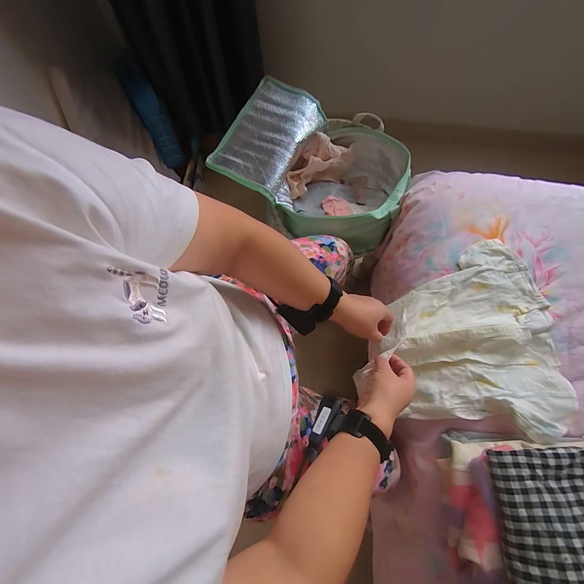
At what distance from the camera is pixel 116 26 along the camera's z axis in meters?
0.770

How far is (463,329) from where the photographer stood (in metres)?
0.504

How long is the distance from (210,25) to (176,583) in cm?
106.6

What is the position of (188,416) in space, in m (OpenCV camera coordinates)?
(-0.076, 0.092, 0.195)

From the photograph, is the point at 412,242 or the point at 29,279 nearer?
the point at 29,279

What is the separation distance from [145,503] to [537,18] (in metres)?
1.425

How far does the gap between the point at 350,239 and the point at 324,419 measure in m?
0.463

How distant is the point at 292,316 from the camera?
421mm

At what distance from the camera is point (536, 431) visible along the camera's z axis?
43.4cm

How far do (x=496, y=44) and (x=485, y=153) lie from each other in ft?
1.709

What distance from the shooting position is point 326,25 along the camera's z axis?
0.893m

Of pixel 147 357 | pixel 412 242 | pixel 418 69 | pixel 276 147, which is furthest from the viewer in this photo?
pixel 418 69

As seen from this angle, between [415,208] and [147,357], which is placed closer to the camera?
[147,357]

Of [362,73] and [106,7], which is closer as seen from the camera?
[106,7]

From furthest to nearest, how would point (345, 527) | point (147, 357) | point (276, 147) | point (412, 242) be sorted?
point (276, 147) > point (412, 242) > point (345, 527) > point (147, 357)

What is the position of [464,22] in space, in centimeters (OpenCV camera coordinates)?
(54.6, -85.2, 83.4)

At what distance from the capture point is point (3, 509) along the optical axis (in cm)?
11.7

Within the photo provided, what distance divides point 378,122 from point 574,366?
0.739 metres

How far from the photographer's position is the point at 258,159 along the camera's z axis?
689 millimetres

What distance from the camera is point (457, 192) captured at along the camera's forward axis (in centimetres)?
59.7

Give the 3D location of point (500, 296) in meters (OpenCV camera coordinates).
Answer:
(0.420, 0.008, 0.533)

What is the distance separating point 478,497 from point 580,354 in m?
0.379

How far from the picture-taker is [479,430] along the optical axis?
48.4 cm
